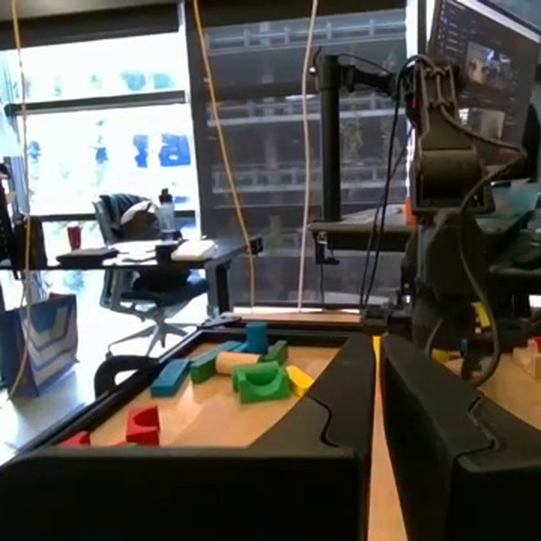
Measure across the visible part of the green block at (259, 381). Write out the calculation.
Physical span: about 6.3 cm
Endpoints: (235, 385), (287, 378)
Span in the image = sqrt((287 - 235)^2 + (385 - 378)^2) = 52 px
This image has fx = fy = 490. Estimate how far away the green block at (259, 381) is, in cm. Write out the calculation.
Depth = focal length * physical span / span in the image = 490 * 6.3 / 52 = 59.4 cm
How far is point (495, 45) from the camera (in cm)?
117.2
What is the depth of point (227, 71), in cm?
336.7
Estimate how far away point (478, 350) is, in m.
0.50
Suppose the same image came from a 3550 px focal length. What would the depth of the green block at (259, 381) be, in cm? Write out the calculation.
Depth = focal length * physical span / span in the image = 3550 * 6.3 / 52 = 430.1 cm
